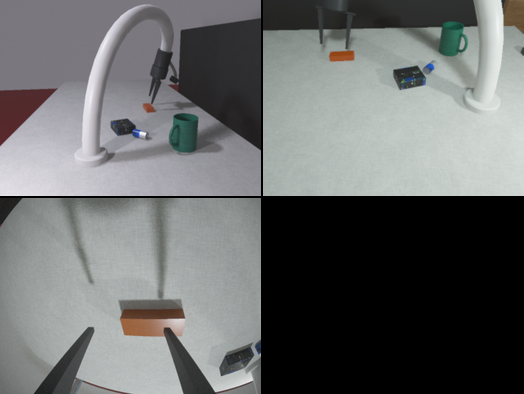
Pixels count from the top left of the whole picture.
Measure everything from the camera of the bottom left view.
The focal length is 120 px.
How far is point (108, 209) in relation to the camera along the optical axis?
10.2 cm

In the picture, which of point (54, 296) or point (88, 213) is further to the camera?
point (54, 296)

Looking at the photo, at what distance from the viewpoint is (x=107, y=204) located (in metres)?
0.100

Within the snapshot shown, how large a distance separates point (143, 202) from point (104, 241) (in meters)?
0.063

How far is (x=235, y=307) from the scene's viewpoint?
12.3cm

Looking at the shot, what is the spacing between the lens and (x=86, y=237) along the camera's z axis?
0.408 feet

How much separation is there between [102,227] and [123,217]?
0.088ft

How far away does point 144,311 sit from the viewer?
0.505 ft

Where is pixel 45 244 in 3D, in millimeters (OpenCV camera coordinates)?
(-139, -84, 139)

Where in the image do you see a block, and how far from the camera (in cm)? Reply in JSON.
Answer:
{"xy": [152, 322], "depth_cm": 14.0}

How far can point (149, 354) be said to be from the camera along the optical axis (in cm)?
21.3

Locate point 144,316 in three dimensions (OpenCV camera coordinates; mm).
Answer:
(18, 26, 144)

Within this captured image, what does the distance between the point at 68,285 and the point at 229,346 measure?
330mm

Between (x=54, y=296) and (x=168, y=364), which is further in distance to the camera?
(x=168, y=364)

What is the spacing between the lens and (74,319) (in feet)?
0.684

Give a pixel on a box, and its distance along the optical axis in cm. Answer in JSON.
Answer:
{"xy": [236, 361], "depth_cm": 14.9}

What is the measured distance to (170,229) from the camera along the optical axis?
0.335ft

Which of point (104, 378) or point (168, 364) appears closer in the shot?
point (168, 364)

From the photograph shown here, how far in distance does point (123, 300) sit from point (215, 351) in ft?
0.716
